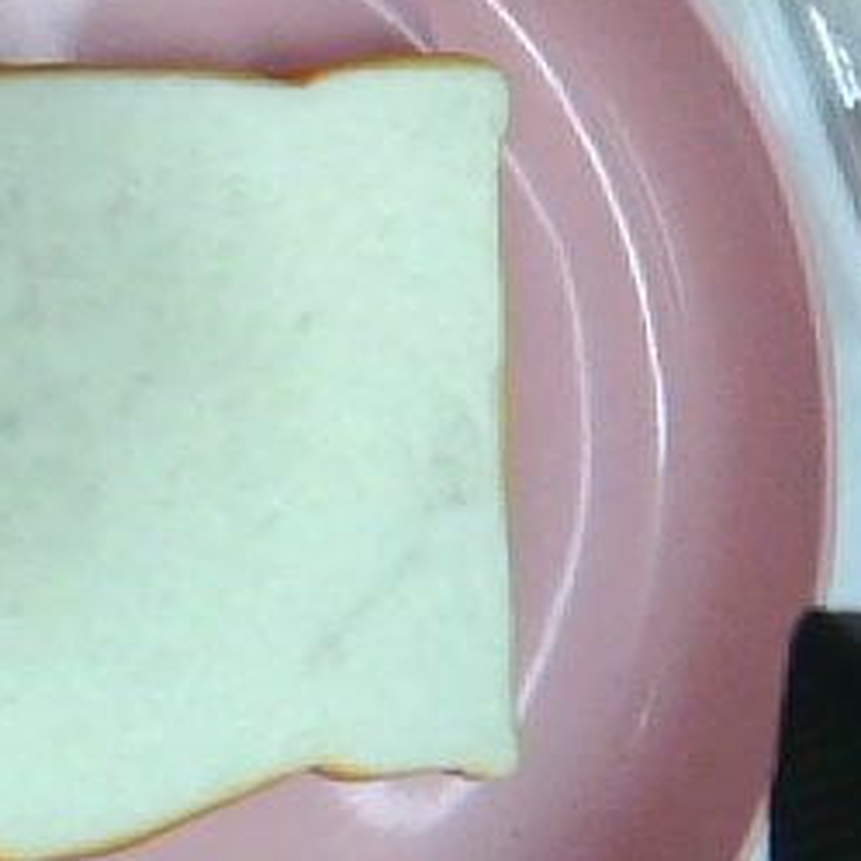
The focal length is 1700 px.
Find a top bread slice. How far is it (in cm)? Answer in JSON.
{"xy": [36, 433], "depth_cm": 21.2}
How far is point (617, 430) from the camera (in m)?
0.287
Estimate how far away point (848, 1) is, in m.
0.313
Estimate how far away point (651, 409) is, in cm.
28.9
